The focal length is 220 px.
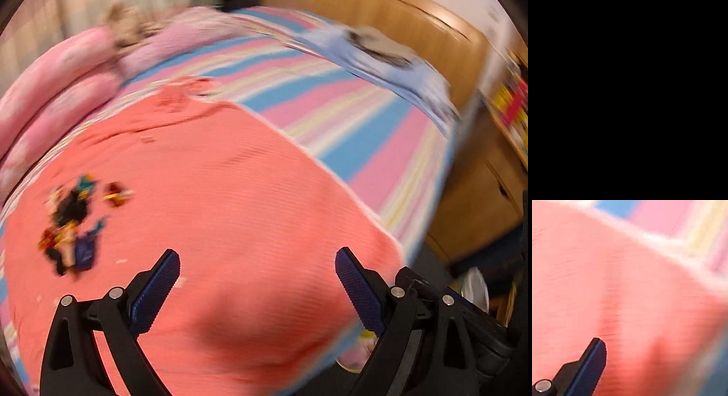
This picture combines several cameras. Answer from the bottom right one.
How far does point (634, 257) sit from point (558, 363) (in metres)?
0.145

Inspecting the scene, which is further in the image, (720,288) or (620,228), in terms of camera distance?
(620,228)

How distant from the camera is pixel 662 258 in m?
0.220

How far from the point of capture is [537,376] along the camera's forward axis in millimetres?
245

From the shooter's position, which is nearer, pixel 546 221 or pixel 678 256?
pixel 678 256

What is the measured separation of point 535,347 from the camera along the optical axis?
26.2cm

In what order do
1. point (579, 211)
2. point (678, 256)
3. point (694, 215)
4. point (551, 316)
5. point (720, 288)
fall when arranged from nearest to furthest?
point (720, 288) < point (678, 256) < point (694, 215) < point (551, 316) < point (579, 211)

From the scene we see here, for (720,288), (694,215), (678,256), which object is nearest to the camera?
(720,288)

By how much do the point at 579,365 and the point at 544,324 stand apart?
0.192 meters

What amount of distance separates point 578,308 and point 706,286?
0.141 meters

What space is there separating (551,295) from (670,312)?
0.157 m

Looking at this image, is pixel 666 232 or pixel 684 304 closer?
pixel 684 304

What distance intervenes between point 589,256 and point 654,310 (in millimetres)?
109

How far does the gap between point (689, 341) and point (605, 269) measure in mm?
120

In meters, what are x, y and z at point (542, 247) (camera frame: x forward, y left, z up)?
(0.311, 0.134, 0.072)

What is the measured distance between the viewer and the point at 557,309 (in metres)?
0.262

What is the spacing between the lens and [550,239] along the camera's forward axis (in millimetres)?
308

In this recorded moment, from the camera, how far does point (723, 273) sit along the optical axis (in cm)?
21.3

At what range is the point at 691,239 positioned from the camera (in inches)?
8.95

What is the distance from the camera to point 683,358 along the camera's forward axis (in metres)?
0.181

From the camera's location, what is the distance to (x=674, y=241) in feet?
0.758

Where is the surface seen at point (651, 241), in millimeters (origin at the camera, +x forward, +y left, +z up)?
(234, -22, 60)

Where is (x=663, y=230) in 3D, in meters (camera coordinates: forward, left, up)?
(0.242, -0.036, 0.076)
